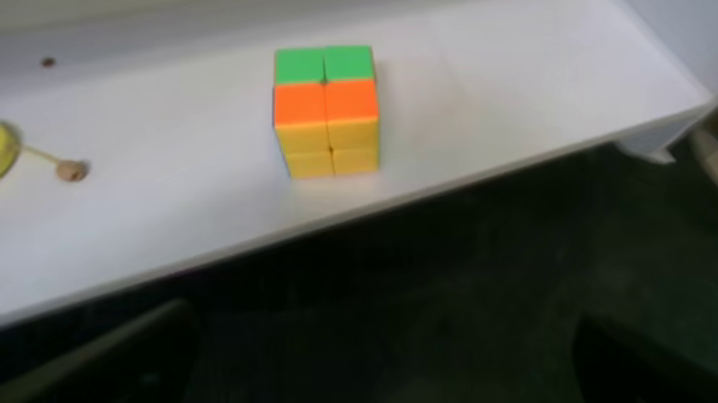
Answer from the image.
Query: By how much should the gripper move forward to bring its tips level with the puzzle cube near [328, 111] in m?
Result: 0.109 metres.
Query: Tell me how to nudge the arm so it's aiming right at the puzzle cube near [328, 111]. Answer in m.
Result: Left: 0.029 metres, up: 0.017 metres.
